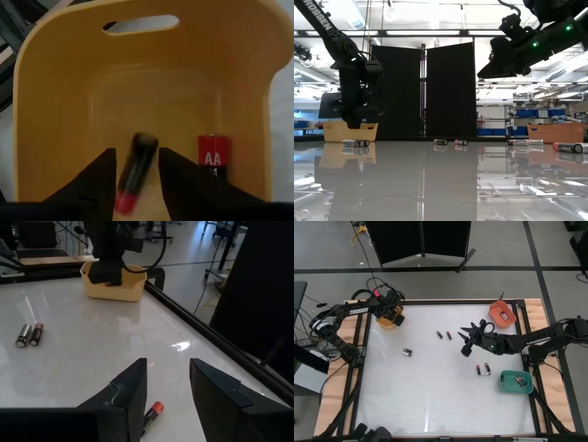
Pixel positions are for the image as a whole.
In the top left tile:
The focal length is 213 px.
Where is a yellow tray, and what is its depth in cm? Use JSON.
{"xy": [55, 99], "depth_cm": 11.4}
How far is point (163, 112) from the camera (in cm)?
13.1
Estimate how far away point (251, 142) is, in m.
0.09
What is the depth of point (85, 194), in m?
0.06
